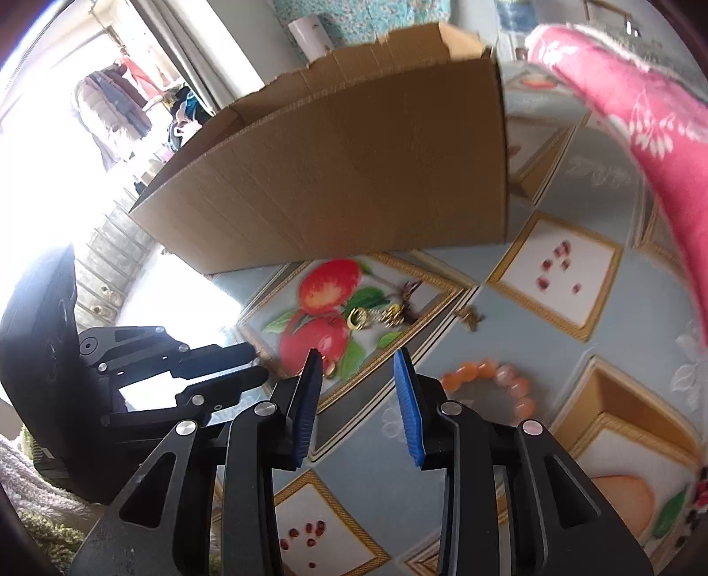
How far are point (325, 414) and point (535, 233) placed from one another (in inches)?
6.83

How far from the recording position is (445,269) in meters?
0.164

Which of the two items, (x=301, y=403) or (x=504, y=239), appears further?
(x=504, y=239)

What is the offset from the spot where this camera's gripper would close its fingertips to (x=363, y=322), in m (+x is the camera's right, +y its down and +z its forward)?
(0.000, -0.017, 0.041)

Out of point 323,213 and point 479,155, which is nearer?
point 479,155

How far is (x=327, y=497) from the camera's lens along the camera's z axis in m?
0.121

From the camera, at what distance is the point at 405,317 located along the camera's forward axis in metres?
0.160

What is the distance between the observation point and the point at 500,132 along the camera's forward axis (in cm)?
9.0

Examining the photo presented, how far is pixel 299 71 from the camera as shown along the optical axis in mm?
241

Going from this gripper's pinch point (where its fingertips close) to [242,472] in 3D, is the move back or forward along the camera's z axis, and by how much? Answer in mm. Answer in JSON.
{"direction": "back", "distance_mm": 75}

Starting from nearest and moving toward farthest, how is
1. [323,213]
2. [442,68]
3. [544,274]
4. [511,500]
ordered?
[511,500] < [442,68] < [544,274] < [323,213]

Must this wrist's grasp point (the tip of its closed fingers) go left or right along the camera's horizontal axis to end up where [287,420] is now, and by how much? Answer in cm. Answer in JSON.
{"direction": "left", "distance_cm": 2.5}

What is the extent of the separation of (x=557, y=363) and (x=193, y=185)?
242mm

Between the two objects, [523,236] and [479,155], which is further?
[523,236]

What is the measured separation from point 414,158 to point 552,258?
10.2 cm

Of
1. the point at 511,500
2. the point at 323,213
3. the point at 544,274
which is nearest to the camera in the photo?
the point at 511,500

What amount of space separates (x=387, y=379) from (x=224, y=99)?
1.956 metres

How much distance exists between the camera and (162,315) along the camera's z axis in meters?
0.297

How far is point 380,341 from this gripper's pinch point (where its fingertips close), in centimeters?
3.2

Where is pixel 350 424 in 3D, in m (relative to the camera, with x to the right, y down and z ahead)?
(-0.006, 0.075, 0.140)

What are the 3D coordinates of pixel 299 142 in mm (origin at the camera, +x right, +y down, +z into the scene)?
(-30, -71, 115)

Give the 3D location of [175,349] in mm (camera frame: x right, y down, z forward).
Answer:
(-125, 39, 149)

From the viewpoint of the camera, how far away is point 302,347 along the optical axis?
179mm

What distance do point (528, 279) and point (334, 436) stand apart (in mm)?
144

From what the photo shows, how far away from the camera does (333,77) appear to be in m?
0.245

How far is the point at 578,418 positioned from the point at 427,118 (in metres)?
0.153

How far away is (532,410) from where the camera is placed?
0.339 feet
